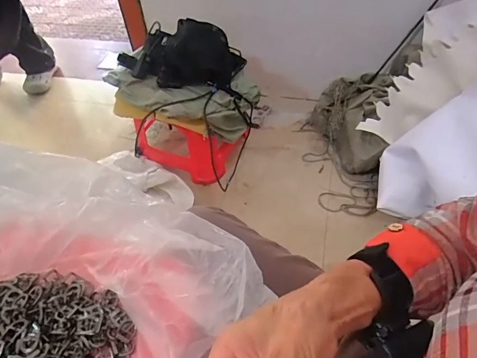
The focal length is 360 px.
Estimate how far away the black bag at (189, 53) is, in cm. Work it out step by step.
Opposite edges: (118, 63), (245, 59)
True size ≈ 33.9 cm
Apparent size = √((245 − 118)² + (63 − 59)²) = 127 px
Depth = focal length × true size / apparent size = 360 × 33.9 / 127 = 96.1 cm
